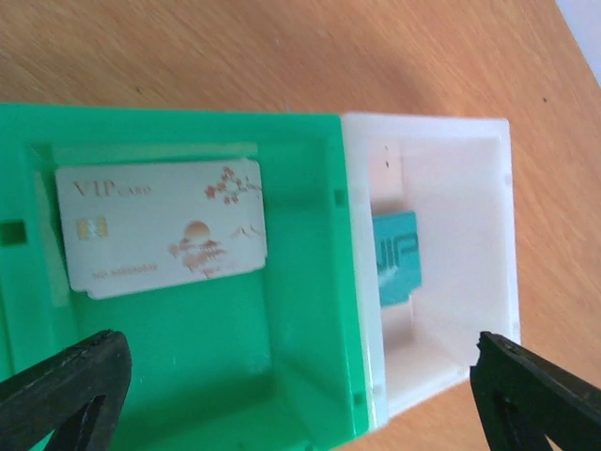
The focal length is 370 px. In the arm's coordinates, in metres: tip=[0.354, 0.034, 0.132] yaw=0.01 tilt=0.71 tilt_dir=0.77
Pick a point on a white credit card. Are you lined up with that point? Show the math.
White credit card: pixel (146, 225)
Going straight down, the gripper lands at: (183, 286)
Offset right in the picture: about -0.022 m
Offset up in the picture: about 0.032 m
Picture right, in the arm's axes = (cos(yaw), sin(yaw)) = (cos(0.01), sin(0.01)) = (1.000, 0.010)
Picture up, in the arm's axes = (-sin(yaw), cos(yaw)) = (-0.010, 1.000)
Move = offset right * picture right + offset up * picture up = -0.022 * (1.000, 0.010) + 0.032 * (-0.010, 1.000) = (-0.022, 0.032) m
Goal = tip + move = (0.354, 0.034) + (-0.022, 0.032) = (0.332, 0.066) m
Distance to move = sqrt((-0.022)^2 + 0.032^2) = 0.039 m
Lined up (within 0.02 m)? 0.039 >= 0.02, so no
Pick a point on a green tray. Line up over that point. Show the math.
Green tray: pixel (249, 362)
Going straight down, the gripper lands at: (183, 286)
Offset right in the picture: about 0.039 m
Offset up in the picture: about -0.048 m
Picture right, in the arm's axes = (cos(yaw), sin(yaw)) = (cos(0.01), sin(0.01)) = (1.000, 0.010)
Picture up, in the arm's axes = (-sin(yaw), cos(yaw)) = (-0.010, 1.000)
Move = offset right * picture right + offset up * picture up = 0.039 * (1.000, 0.010) + (-0.048) * (-0.010, 1.000) = (0.039, -0.048) m
Goal = tip + move = (0.354, 0.034) + (0.039, -0.048) = (0.393, -0.014) m
Distance to move = sqrt(0.039^2 + (-0.048)^2) = 0.062 m
Lined up already (within 0.02 m)? 0.062 >= 0.02, so no
